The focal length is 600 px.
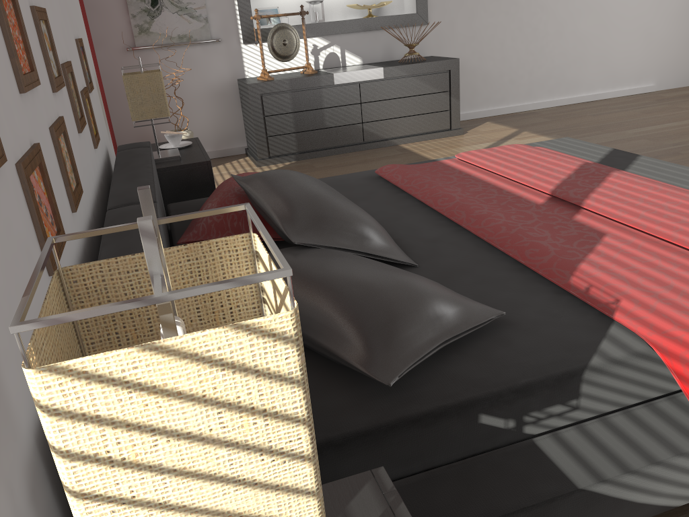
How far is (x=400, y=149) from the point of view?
466 cm

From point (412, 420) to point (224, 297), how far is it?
2.16 feet

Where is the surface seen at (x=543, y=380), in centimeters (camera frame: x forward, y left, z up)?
(121, -40, -25)

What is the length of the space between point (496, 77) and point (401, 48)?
998 millimetres

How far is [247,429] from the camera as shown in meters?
0.43

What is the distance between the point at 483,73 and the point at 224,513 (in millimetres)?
5505

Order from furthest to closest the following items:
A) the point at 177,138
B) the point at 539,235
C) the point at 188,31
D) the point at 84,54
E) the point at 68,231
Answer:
1. the point at 188,31
2. the point at 177,138
3. the point at 84,54
4. the point at 539,235
5. the point at 68,231

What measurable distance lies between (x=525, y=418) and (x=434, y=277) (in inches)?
22.4

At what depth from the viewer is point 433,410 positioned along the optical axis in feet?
3.77

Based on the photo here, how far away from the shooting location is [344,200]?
1836mm

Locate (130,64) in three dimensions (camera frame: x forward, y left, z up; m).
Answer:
(4.52, 1.62, 1.47)

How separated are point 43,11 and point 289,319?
1.51 m

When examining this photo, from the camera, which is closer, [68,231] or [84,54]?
[68,231]

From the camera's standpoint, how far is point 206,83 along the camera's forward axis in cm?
474

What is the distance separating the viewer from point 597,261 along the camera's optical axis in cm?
163

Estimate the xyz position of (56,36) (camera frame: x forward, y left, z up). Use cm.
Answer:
(177, 85, 66)

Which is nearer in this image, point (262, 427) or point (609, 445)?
point (262, 427)

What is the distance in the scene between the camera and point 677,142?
4.10 metres

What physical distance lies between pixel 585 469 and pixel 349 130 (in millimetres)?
3808

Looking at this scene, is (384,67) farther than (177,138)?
Yes

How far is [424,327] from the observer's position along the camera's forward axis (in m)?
1.28

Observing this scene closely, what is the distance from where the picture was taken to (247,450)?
44cm

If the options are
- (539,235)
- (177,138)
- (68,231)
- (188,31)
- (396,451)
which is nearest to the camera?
(396,451)
